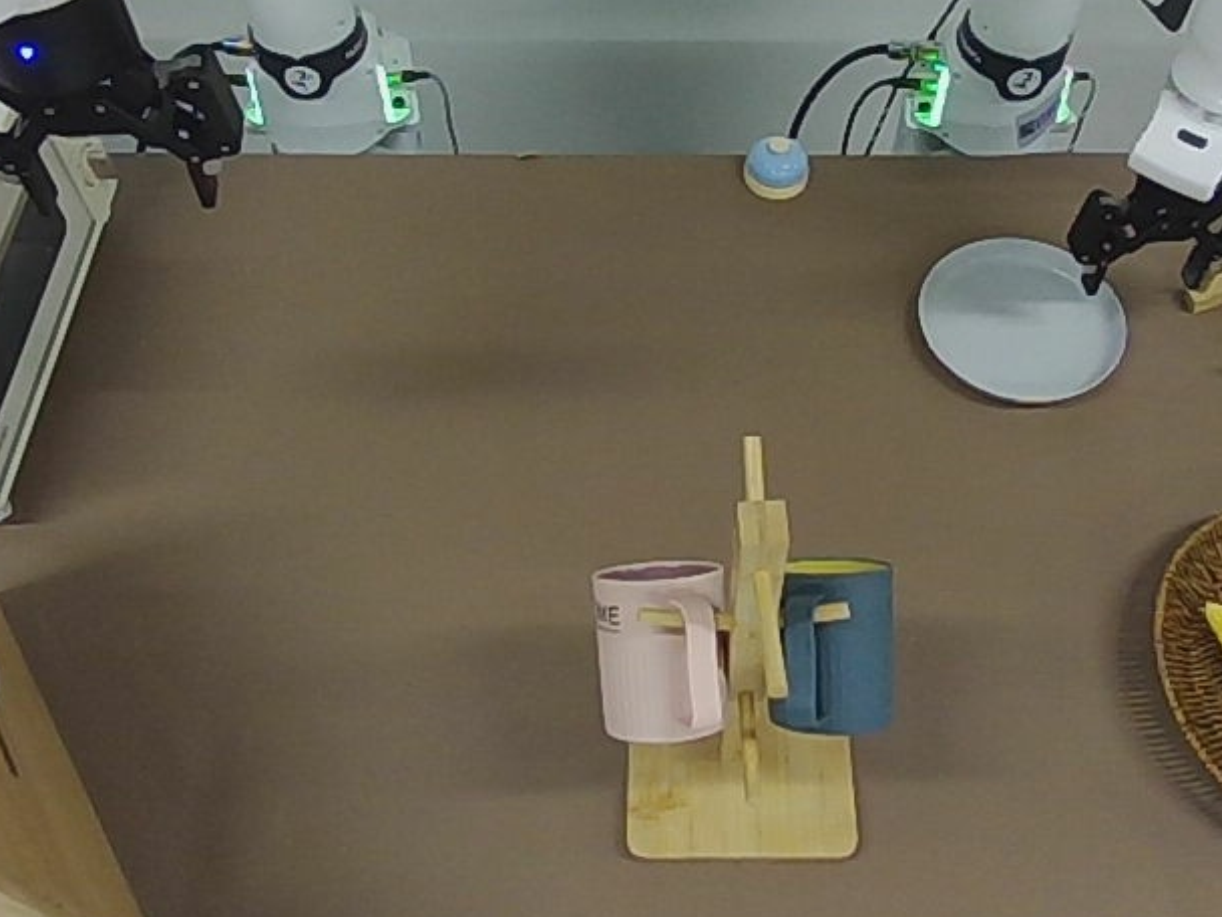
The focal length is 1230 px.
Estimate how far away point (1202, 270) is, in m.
1.053
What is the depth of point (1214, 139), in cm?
88.8
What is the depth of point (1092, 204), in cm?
99.8
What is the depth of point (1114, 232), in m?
1.024
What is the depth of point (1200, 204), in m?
0.952
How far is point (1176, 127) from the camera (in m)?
0.898
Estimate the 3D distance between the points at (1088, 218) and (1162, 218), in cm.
5.7
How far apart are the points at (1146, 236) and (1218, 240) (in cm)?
8.6
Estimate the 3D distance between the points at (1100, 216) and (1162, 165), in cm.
10.3
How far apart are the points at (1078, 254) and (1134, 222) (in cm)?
5.1
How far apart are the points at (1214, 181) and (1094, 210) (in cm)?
13.0
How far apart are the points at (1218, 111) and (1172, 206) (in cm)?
9.7
